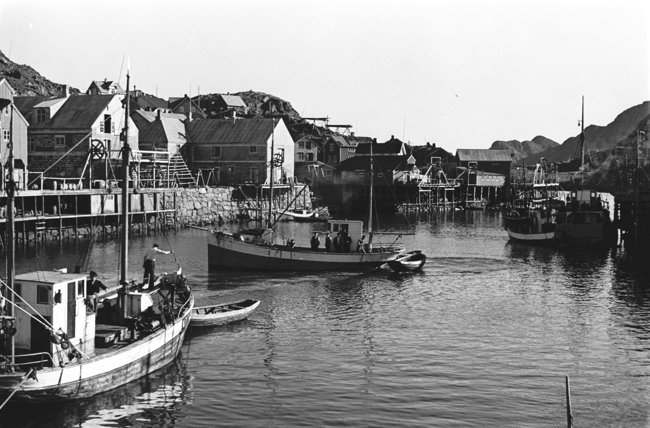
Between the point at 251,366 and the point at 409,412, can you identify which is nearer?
the point at 409,412

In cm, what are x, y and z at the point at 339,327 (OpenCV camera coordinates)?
(68, 539, 3319)

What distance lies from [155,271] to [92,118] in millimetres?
35379

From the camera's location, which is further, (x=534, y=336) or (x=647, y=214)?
(x=647, y=214)

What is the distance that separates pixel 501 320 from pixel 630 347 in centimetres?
645

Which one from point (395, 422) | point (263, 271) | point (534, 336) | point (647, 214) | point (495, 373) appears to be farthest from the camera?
point (647, 214)

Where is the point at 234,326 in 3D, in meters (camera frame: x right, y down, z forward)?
(-4.20, 5.24, 32.41)

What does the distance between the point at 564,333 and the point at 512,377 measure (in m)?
8.24

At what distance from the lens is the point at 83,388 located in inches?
860

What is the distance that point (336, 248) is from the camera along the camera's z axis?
49.2m

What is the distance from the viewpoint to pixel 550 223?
68875 mm

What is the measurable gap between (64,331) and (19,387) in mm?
2188

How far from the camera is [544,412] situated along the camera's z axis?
22.6m

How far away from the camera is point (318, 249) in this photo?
48.7 m

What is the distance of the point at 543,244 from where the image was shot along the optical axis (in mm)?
66812

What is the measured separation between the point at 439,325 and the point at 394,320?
2.30 meters

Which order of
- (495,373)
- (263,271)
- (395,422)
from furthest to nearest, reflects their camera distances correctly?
(263,271), (495,373), (395,422)

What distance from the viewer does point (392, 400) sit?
23406 mm

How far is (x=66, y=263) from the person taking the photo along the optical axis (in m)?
48.3

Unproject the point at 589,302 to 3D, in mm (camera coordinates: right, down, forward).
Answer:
(15123, 5046, 39812)

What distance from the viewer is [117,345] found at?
23891 mm

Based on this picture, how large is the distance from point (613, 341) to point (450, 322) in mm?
7421
